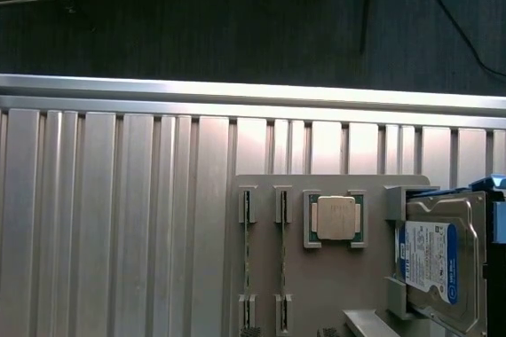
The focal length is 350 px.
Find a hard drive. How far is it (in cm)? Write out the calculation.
Position in the image: (458, 274)
Opposite edges: (456, 193), (458, 335)
Apparent size = √((458 - 456)² + (335 - 193)²) = 142 px
Actual size ≈ 10.1 cm
Distance = focal length × actual size / apparent size = 350 × 10.1 / 142 = 24.9 cm
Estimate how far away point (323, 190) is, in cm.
36.3
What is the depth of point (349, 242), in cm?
35.7
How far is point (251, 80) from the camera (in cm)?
123.7
